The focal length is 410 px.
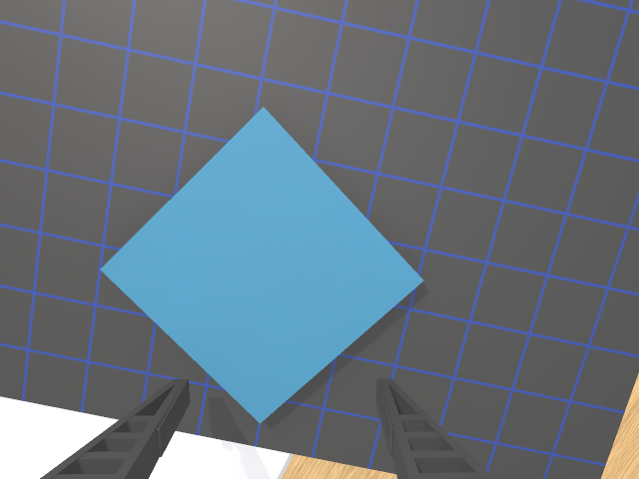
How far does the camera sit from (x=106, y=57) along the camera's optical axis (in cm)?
12.1

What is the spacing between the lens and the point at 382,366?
0.446ft

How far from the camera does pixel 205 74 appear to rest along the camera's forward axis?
0.400ft

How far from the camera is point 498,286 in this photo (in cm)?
13.1

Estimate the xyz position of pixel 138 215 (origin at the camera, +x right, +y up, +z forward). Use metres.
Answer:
(-0.057, 0.008, 0.129)

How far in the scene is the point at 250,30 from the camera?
0.12 metres

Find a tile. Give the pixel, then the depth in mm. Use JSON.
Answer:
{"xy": [262, 268], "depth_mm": 125}

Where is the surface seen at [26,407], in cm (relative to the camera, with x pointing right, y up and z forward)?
(-10.2, -5.8, 14.3)

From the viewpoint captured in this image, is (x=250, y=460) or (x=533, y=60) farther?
(x=250, y=460)

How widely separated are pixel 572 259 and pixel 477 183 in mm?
39

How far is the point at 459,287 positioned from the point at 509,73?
6.6 cm

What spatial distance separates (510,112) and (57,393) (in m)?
0.17

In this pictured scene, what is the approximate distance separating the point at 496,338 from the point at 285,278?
7.2cm

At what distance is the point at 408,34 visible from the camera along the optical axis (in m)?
0.12

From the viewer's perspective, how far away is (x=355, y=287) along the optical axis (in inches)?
4.97

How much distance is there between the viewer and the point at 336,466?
119.3 centimetres
